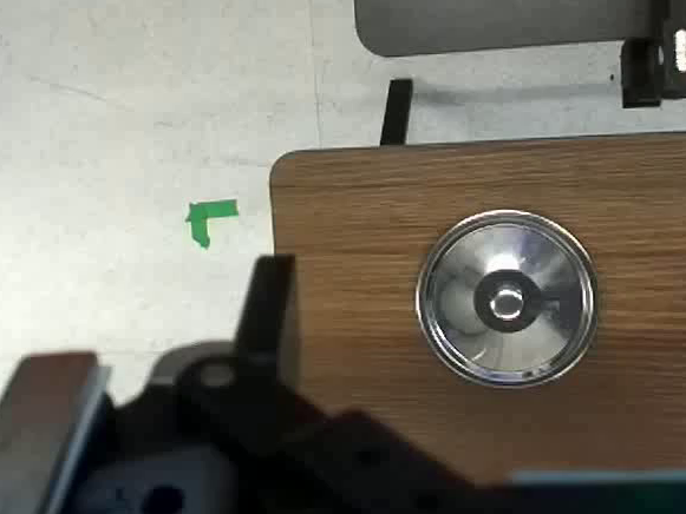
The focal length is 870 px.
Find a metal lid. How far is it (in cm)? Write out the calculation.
Location: (508, 309)
Edges: (417, 298), (595, 298)
Size in pixels = 595 - 417 = 178 px
True size ≈ 9.9 cm
Depth = focal length * true size / size in pixels = 870 * 9.9 / 178 = 48.4 cm
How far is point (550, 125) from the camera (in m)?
1.218
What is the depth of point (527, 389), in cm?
48.6
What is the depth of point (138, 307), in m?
1.371
